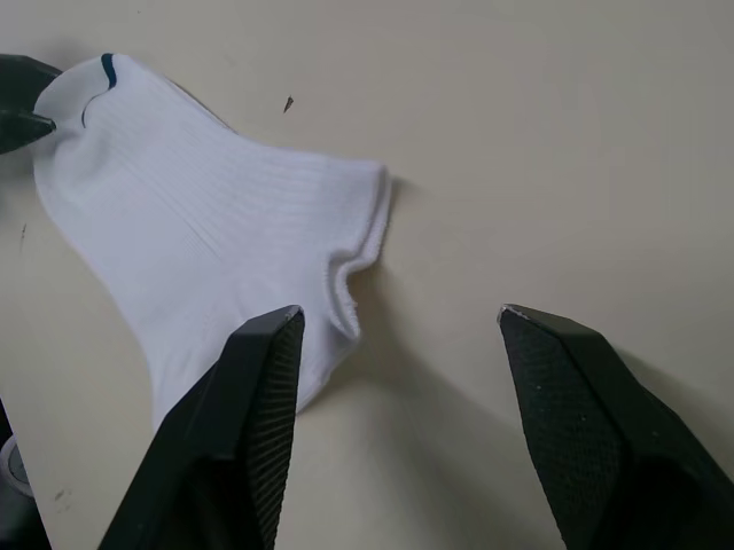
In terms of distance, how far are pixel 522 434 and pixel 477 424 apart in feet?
0.034

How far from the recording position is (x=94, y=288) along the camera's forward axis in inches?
7.52

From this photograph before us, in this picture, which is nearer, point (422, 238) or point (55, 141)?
point (422, 238)

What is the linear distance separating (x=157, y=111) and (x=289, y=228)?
4.38 inches

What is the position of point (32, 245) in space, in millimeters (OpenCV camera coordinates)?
(-171, -14, 227)

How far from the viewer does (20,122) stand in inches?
8.54

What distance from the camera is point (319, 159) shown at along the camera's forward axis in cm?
14.3

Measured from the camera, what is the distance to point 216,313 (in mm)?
148

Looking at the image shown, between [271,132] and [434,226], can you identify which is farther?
[271,132]

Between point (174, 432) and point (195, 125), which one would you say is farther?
point (195, 125)

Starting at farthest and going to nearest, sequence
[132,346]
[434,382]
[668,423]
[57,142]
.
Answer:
[57,142] → [132,346] → [434,382] → [668,423]

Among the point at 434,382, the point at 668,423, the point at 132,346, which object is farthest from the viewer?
the point at 132,346

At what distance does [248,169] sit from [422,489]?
11.9cm

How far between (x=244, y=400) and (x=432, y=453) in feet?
0.190

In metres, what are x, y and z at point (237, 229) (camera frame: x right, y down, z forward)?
(-0.046, -0.016, 0.159)

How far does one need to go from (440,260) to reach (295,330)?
0.150 feet

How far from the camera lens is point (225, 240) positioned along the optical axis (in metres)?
0.161

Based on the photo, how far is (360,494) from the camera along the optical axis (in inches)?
4.29

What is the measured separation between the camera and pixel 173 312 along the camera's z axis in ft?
0.528

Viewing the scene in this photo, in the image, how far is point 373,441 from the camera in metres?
0.112

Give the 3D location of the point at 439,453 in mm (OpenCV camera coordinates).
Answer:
(17, 42, 105)

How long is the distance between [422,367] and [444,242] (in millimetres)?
34

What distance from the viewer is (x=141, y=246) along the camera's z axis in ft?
0.597
